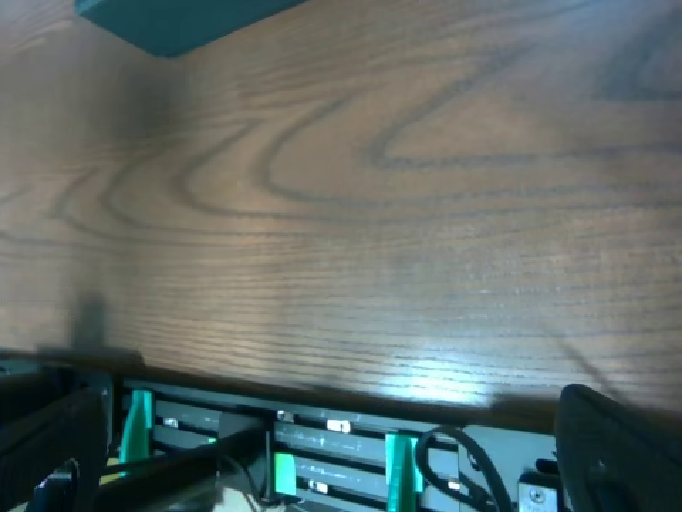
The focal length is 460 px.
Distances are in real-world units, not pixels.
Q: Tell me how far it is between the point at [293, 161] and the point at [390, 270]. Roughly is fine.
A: 112 millimeters
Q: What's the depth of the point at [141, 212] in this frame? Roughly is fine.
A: 426 millimeters
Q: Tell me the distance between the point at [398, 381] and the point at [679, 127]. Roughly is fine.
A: 196 millimeters
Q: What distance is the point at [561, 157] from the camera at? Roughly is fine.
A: 245 millimeters
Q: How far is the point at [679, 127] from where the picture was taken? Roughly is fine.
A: 220 millimeters
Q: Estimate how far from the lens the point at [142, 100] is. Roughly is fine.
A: 436 millimeters
